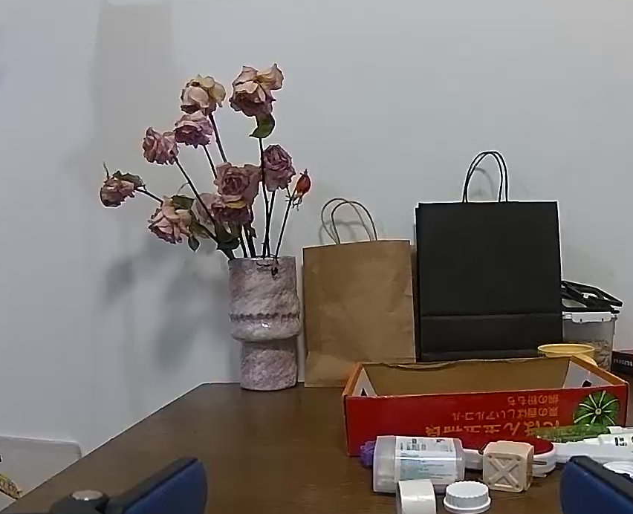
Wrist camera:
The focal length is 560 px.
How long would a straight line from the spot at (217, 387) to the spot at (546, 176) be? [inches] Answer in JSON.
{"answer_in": 30.2}
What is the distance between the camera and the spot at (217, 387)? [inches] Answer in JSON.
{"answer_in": 41.0}
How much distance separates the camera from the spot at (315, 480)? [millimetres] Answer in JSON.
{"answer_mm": 534}
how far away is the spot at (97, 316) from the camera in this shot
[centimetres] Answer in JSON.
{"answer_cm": 117.2}
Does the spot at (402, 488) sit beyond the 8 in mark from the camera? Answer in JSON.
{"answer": true}
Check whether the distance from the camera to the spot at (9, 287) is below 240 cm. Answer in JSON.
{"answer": true}
